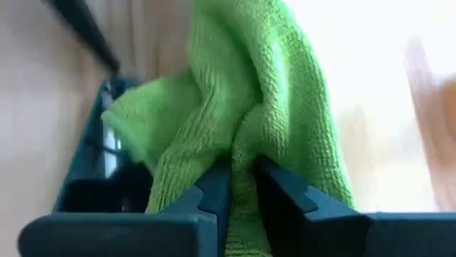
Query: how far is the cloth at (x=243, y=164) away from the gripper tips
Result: 1.3 cm
